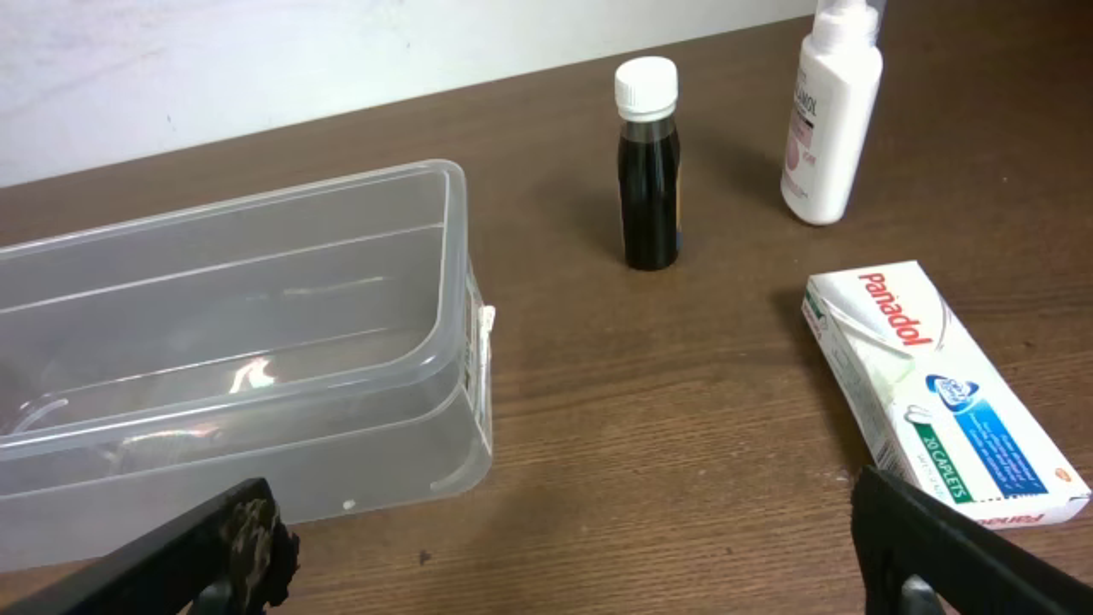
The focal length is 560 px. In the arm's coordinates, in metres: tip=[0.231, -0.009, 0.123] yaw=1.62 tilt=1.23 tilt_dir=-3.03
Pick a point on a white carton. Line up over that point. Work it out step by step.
White carton: at (953, 434)
Going straight down, the gripper lands: below the picture
Error right in the picture ≈ 0.135 m
Error up in the picture ≈ 0.068 m
Picture right, in the arm's axes = (cos(yaw), sin(yaw)) = (cos(1.62), sin(1.62)) = (-0.049, 0.999)
Picture up, in the arm's axes = (-sin(yaw), cos(yaw)) = (-0.999, -0.049)
Move = error right · picture right + error up · picture up = 0.135 · (-0.049, 0.999) + 0.068 · (-0.999, -0.049) = (-0.075, 0.132) m
Target = tip + move = (0.231, -0.009) + (-0.075, 0.132) = (0.156, 0.123) m
Distance to move = √((-0.075)² + 0.132²) = 0.152 m
Lined up before moving (within 0.02 m)? 0.152 ≥ 0.02, so no
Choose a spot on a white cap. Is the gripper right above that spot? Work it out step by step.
White cap: at (646, 82)
Going straight down, the gripper lands: below the picture
Error right in the picture ≈ 0.045 m
Error up in the picture ≈ 0.221 m
Picture right, in the arm's axes = (cos(yaw), sin(yaw)) = (cos(1.62), sin(1.62)) = (-0.049, 0.999)
Picture up, in the arm's axes = (-sin(yaw), cos(yaw)) = (-0.999, -0.049)
Move = error right · picture right + error up · picture up = 0.045 · (-0.049, 0.999) + 0.221 · (-0.999, -0.049) = (-0.223, 0.034) m
Target = tip + move = (0.231, -0.009) + (-0.223, 0.034) = (0.008, 0.025) m
Distance to move = √((-0.223)² + 0.034²) = 0.226 m
Lined up (within 0.02 m)? 0.226 ≥ 0.02, so no
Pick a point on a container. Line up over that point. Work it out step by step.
Container: at (245, 335)
Going straight down, the gripper lands: below the picture
Error right in the picture ≈ -0.199 m
Error up in the picture ≈ 0.175 m
Picture right, in the arm's axes = (cos(yaw), sin(yaw)) = (cos(1.62), sin(1.62)) = (-0.049, 0.999)
Picture up, in the arm's axes = (-sin(yaw), cos(yaw)) = (-0.999, -0.049)
Move = error right · picture right + error up · picture up = -0.199 · (-0.049, 0.999) + 0.175 · (-0.999, -0.049) = (-0.165, -0.207) m
Target = tip + move = (0.231, -0.009) + (-0.165, -0.207) = (0.066, -0.216) m
Distance to move = √((-0.165)² + (-0.207)²) = 0.265 m
Lined up before moving (within 0.02 m)? 0.265 ≥ 0.02, so no
